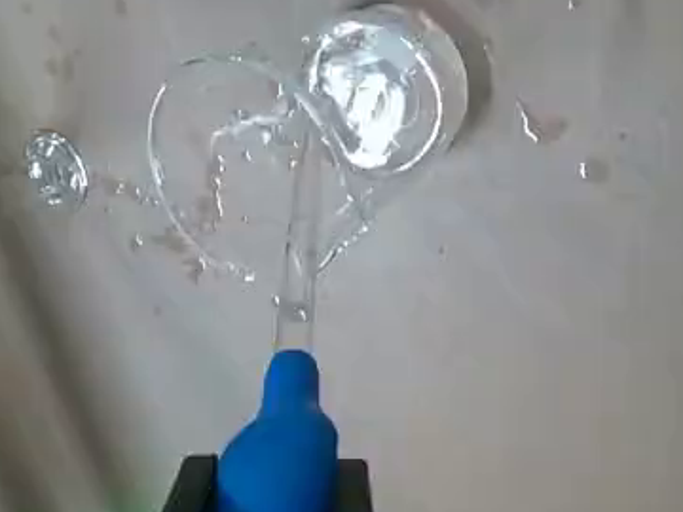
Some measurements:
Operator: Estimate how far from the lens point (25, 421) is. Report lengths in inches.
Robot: Approximately 28.4 in.
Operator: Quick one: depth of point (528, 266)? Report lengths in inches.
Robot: Roughly 14.3 in from the viewpoint.
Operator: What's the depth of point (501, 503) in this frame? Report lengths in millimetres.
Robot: 440 mm from the camera.
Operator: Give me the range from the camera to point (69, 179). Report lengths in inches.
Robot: It's roughly 20.4 in from the lens.
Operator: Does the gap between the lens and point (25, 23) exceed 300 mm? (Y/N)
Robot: Y
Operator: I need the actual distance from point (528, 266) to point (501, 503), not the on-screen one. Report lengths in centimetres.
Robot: Close to 16.1 cm.
